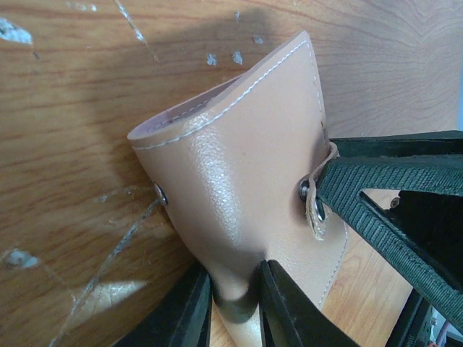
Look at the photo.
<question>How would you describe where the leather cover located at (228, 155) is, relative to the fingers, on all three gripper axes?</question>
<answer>left: 0.1 cm, up: 4.4 cm and back: 0.1 cm</answer>
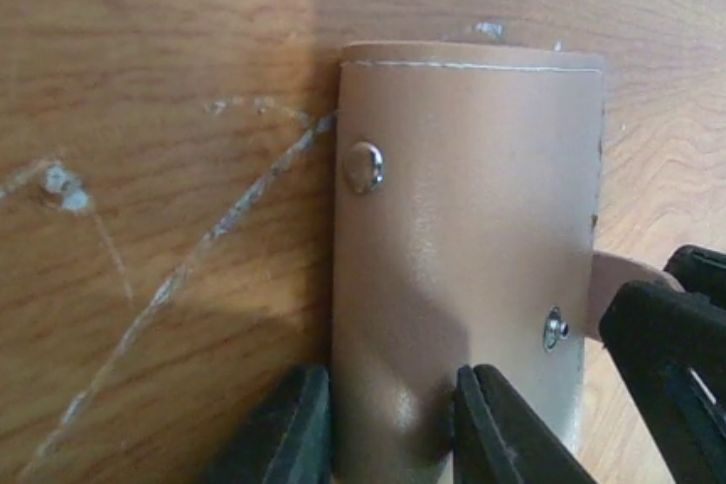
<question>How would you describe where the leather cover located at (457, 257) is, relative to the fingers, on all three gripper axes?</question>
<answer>right: 0.9 cm, up: 2.2 cm and forward: 0.5 cm</answer>
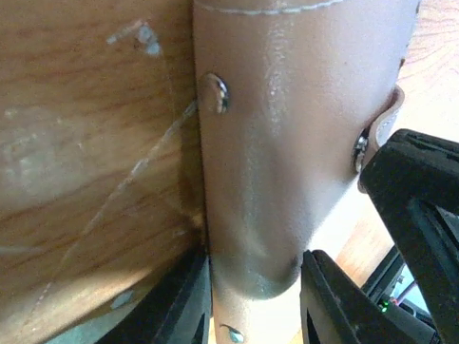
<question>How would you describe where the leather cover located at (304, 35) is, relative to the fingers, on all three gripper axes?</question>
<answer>right: 0.7 cm, up: 6.2 cm and back: 1.5 cm</answer>
